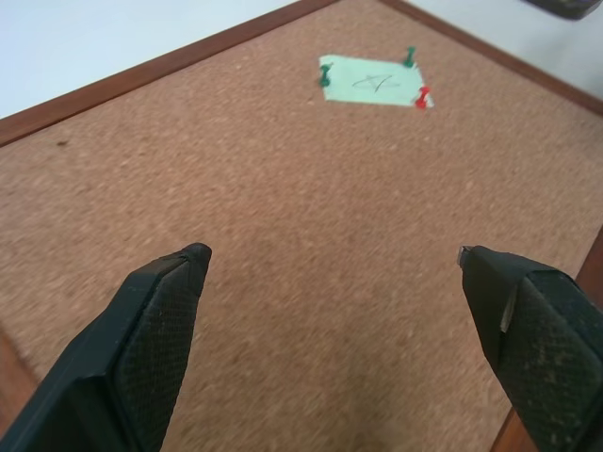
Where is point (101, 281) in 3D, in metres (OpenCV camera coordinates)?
(-0.088, 0.024, 0.163)

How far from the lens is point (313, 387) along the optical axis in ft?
0.48

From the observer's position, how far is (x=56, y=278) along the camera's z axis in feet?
0.53

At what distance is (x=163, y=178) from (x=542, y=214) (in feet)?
0.69

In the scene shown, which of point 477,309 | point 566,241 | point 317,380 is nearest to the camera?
point 477,309

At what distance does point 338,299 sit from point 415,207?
0.07 meters

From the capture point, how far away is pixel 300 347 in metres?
0.15

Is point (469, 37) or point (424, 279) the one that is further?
point (469, 37)

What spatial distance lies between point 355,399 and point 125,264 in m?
0.12

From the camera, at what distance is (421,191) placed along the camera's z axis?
20.9cm

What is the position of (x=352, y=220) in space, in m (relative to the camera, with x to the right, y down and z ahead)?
(0.027, -0.004, 0.193)

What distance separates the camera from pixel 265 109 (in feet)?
0.78

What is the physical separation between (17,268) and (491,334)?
187 mm

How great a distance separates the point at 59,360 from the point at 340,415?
0.11 meters

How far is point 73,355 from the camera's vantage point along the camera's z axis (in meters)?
0.06

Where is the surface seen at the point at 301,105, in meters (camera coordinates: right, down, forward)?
(0.000, -0.080, 0.242)

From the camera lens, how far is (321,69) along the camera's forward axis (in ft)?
0.87

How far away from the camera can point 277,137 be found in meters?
0.22

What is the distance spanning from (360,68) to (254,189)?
139mm

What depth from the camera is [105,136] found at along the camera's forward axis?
8.36 inches

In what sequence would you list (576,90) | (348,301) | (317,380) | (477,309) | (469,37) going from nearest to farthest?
(477,309) < (317,380) < (348,301) < (576,90) < (469,37)

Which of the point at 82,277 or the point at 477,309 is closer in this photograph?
the point at 477,309
